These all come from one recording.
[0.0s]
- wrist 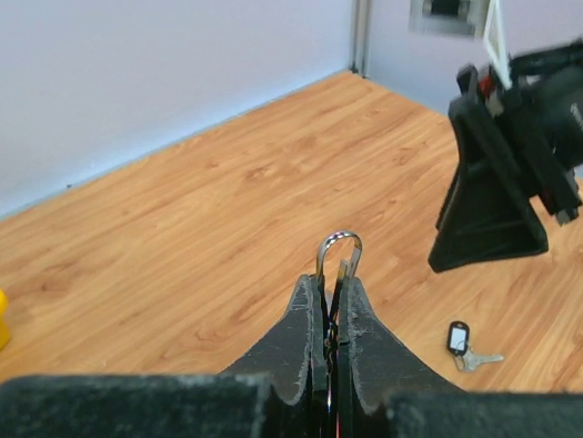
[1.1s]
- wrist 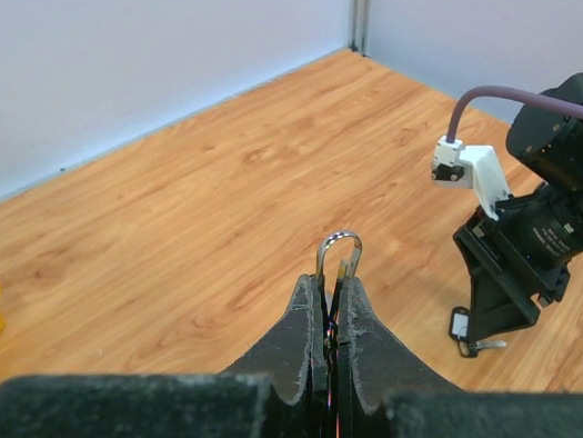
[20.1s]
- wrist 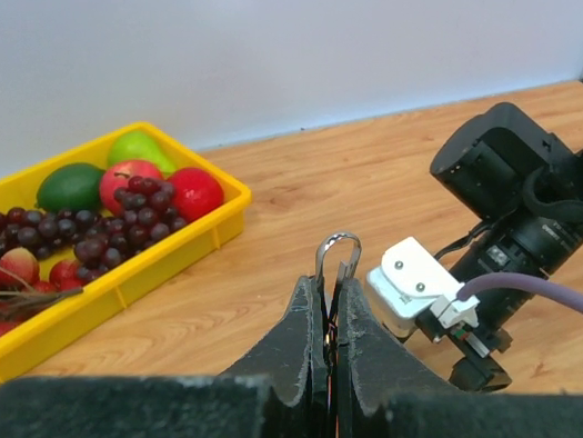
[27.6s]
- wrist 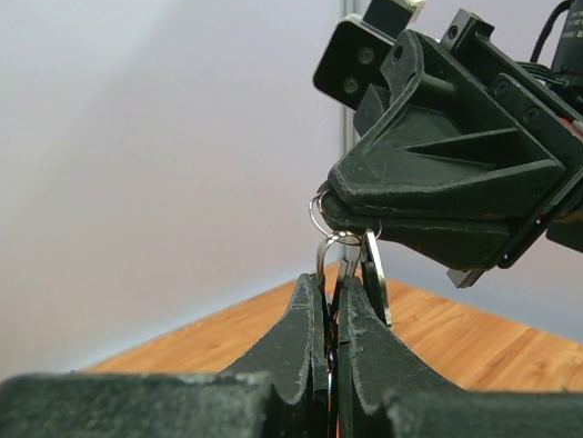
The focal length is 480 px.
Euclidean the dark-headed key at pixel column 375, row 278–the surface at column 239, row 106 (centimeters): 78
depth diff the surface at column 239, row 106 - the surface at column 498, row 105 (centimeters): 70
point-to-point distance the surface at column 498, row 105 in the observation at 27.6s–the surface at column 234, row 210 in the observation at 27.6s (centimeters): 76
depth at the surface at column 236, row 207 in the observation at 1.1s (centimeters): 64
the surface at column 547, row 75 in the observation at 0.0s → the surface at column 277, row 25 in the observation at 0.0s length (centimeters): 68
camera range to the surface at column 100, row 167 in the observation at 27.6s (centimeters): 73
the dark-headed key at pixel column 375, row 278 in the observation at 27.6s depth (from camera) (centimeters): 13
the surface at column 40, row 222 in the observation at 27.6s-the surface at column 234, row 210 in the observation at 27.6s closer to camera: surface at column 40, row 222 in the observation at 27.6s
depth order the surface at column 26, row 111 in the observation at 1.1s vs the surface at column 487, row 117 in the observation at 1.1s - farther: surface at column 487, row 117 in the observation at 1.1s
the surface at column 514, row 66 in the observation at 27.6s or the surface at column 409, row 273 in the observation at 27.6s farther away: surface at column 409, row 273 in the observation at 27.6s
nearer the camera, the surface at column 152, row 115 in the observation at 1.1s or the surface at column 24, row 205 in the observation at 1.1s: surface at column 24, row 205 in the observation at 1.1s
